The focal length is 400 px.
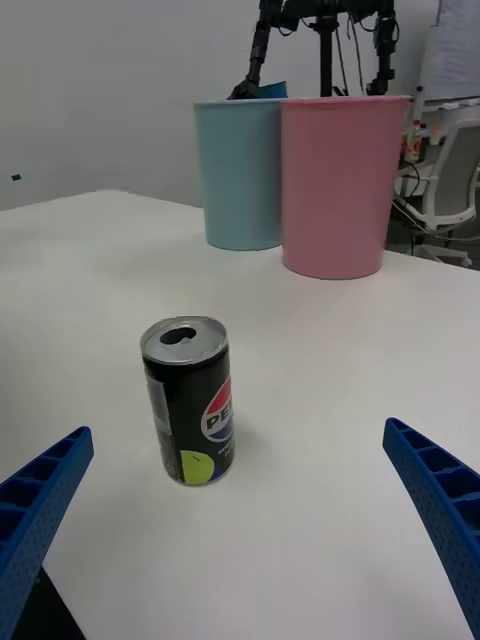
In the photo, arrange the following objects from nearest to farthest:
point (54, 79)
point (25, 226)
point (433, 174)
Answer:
1. point (25, 226)
2. point (54, 79)
3. point (433, 174)

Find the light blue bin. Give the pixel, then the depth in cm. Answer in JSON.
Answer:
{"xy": [240, 171], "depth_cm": 59.3}

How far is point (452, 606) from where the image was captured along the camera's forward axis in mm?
195

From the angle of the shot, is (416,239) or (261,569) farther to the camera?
(416,239)

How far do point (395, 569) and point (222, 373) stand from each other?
0.469ft

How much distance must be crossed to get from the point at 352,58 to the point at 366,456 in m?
3.106

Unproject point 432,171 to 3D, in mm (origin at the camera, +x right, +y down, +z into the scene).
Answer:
(1084, -838, 2146)

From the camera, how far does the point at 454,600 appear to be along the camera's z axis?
0.649 feet

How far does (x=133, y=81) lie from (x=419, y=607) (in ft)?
6.279

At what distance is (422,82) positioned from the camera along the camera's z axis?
2.946 meters

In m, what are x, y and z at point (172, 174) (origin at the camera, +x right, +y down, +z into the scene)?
(-0.310, -0.727, 1.915)

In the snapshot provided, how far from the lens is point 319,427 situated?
30.6 cm

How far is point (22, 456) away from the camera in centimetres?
29.2

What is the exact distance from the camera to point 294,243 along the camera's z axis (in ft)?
1.818

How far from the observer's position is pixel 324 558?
0.716 feet

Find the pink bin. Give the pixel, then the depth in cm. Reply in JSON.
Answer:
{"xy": [336, 184], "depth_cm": 47.9}

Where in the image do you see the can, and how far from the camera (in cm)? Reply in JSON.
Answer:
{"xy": [188, 398], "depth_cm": 22.5}

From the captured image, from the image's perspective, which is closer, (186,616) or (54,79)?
(186,616)

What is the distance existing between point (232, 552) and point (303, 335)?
245 millimetres

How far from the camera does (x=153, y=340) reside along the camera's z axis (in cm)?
23.6
